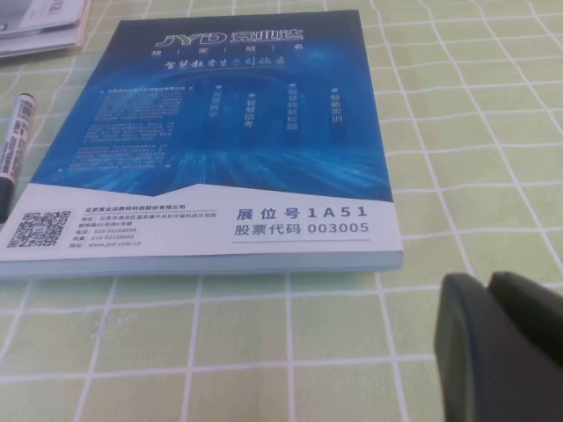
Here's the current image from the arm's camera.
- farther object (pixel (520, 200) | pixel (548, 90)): pixel (548, 90)
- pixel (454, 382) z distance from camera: 10.3 cm
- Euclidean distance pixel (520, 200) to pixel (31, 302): 28.4 cm
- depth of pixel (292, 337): 26.0 cm
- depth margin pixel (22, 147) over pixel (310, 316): 12.0 cm
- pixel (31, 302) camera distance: 28.8 cm
